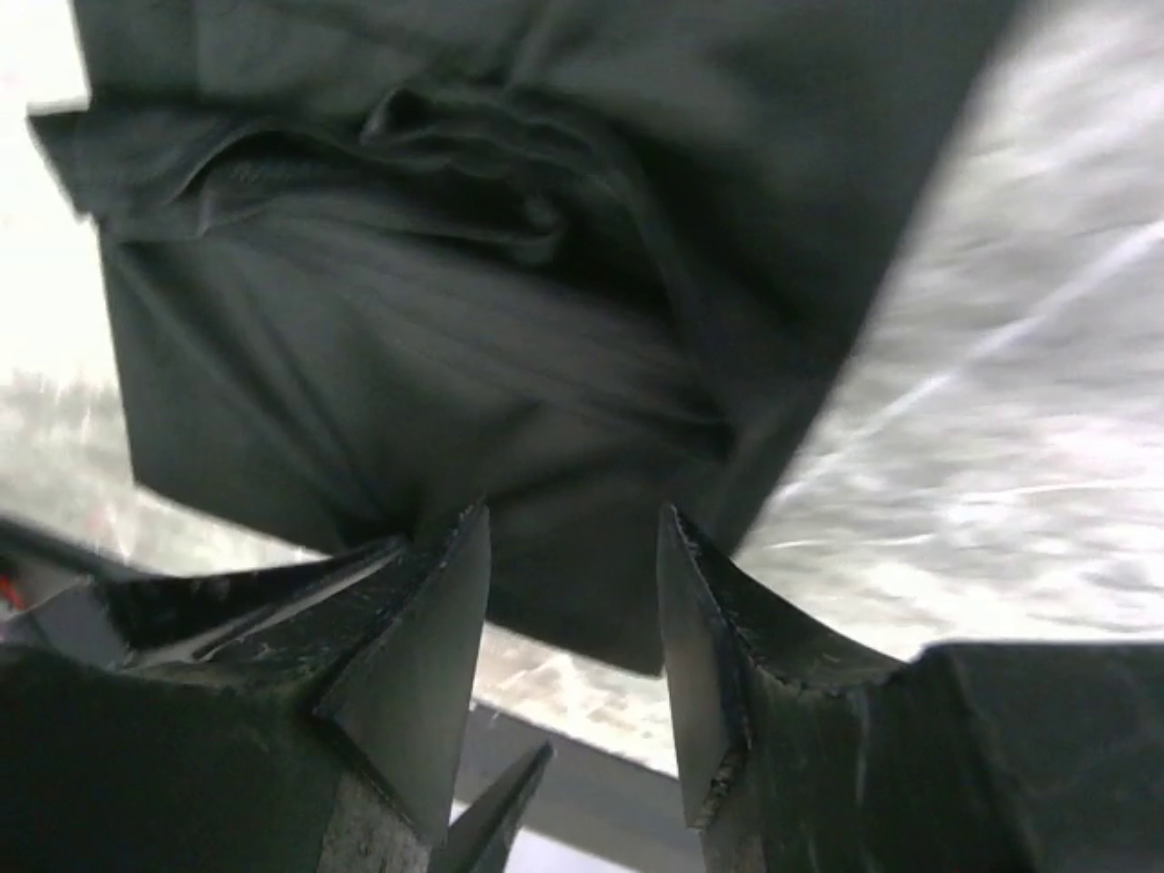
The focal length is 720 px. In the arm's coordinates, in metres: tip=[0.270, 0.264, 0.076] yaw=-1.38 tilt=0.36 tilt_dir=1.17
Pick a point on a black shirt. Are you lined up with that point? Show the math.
Black shirt: pixel (546, 364)
Spot straight below the gripper: (638, 384)
Gap right in the image ≈ -0.025 m
Gap up in the image ≈ 0.003 m
Image right, in the arm's axes = (cos(yaw), sin(yaw)) = (cos(-1.38), sin(-1.38)) = (0.190, -0.982)
Image up, in the arm's axes = (-sin(yaw), cos(yaw)) = (0.982, 0.190)
Move = gap right × image right + gap up × image up = -0.025 × (0.190, -0.982) + 0.003 × (0.982, 0.190) = (-0.002, 0.025) m
Target = tip + move = (0.270, 0.264) + (-0.002, 0.025) = (0.268, 0.289) m
Length of the move = √((-0.002)² + 0.025²) = 0.025 m
Lined up (within 0.02 m)? 0.025 ≥ 0.02, so no
